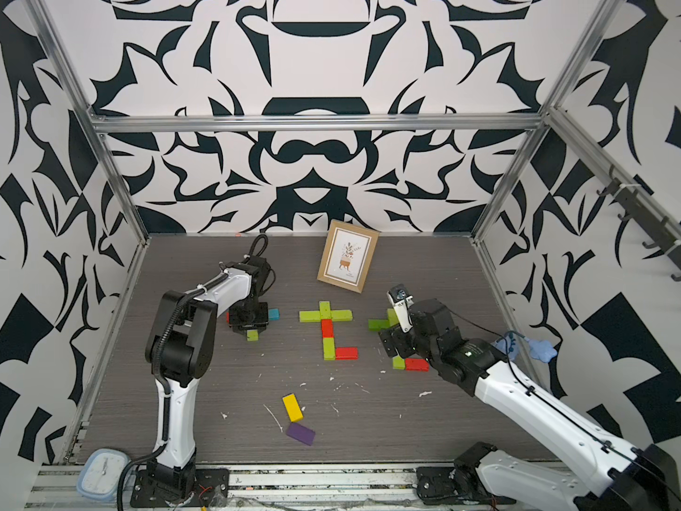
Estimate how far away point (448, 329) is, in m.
0.605
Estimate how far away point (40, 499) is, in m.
0.745
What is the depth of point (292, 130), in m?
0.976
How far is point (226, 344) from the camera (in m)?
0.964
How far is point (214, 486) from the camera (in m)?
0.750
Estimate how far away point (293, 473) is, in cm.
78.9
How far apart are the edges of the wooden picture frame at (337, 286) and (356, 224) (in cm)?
19.4
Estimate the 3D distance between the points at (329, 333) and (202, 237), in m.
0.576
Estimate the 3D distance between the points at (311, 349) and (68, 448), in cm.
63.7
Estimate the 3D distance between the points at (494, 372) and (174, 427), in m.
0.525
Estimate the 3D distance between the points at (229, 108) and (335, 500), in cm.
96.0
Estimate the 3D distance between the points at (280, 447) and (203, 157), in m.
0.806
